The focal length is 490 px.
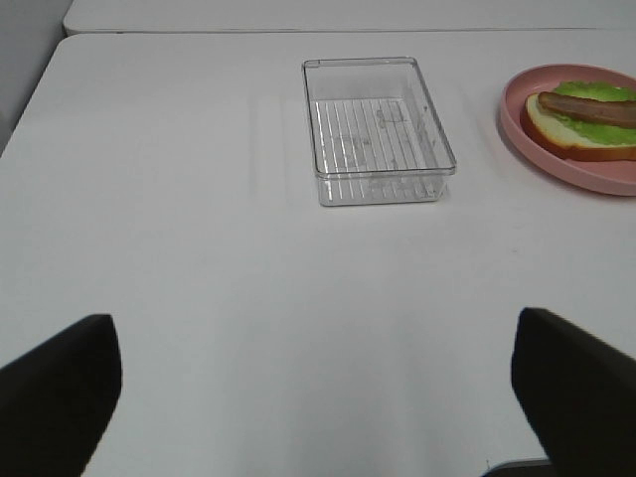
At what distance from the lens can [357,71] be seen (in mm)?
576

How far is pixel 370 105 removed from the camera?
594mm

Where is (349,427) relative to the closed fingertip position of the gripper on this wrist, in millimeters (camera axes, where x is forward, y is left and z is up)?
(224, -23, -116)

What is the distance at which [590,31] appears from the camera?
2.356ft

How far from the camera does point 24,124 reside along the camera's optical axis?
0.553m

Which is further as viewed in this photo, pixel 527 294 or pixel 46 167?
pixel 46 167

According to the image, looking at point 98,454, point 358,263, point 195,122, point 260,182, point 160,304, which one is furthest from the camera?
point 195,122

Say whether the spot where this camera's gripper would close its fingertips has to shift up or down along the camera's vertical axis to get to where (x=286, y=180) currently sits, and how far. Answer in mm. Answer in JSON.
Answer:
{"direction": "up", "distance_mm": 70}

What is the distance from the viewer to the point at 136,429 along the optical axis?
342 millimetres

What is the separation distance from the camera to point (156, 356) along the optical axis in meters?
0.378

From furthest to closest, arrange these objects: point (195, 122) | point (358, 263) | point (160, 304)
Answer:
point (195, 122)
point (358, 263)
point (160, 304)

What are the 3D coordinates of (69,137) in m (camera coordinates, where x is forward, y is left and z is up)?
(0.541, 0.270, 0.087)

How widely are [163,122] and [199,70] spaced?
110 mm

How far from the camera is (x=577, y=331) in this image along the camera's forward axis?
0.104m

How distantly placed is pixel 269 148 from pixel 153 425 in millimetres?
301

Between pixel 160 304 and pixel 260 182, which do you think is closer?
pixel 160 304

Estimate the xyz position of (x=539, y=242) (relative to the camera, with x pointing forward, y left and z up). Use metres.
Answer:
(0.460, -0.208, -0.024)

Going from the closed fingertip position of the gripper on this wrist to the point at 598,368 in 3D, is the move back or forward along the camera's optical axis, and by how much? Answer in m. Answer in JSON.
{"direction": "back", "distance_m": 0.031}

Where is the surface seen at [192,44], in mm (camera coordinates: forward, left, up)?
(672, 168, 235)

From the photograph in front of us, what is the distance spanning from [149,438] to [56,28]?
0.592 meters

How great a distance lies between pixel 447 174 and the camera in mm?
456

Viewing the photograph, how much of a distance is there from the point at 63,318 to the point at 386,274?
26.9 cm

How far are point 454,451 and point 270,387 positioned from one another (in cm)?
13.5

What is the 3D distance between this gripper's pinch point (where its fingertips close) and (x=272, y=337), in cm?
27.9

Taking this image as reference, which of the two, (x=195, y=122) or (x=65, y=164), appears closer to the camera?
(x=65, y=164)

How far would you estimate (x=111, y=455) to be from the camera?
0.330 m

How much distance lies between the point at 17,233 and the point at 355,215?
0.313 meters
